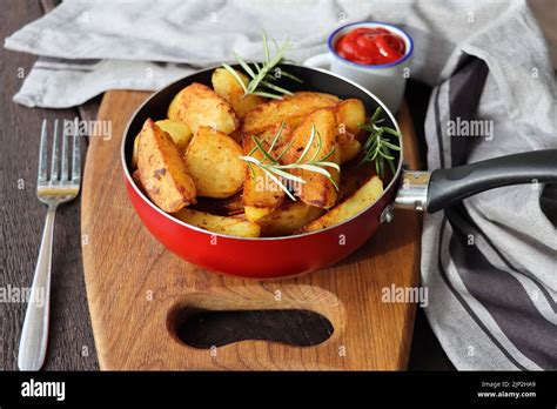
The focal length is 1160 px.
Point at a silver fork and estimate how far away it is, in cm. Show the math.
Position in the image: (41, 280)
Edge pixels: (29, 369), (55, 120)
Size in the image = √((55 − 29)² + (369 − 120)²) = 250 px
Physical size ≈ 16.0 cm
Depth = focal length × physical size / size in the image = 1160 × 16.0 / 250 = 74.2 cm
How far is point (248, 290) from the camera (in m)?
0.74
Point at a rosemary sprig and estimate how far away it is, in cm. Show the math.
Position in the image: (300, 163)
Edge pixels: (240, 158), (340, 167)
Size in the image = √((340 − 240)² + (167 − 158)²) = 100 px
Physical size ≈ 6.0 cm
Depth = focal length × physical size / size in the image = 1160 × 6.0 / 100 = 69.6 cm
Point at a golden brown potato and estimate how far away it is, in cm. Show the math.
Position in the image: (328, 143)
Edge pixels: (316, 111), (316, 206)
Size in the image = 206 − 111 = 95 px
Physical size ≈ 5.7 cm
Depth = focal length × physical size / size in the image = 1160 × 5.7 / 95 = 69.6 cm
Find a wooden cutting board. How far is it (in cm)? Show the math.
Position in the image: (185, 288)
Edge pixels: (84, 253), (413, 319)
Size in the image = √((413 − 84)² + (319 − 253)²) = 336 px
Physical size ≈ 21.3 cm
Depth = focal length × physical size / size in the image = 1160 × 21.3 / 336 = 73.5 cm
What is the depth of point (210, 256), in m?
0.71
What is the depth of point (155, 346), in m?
0.70
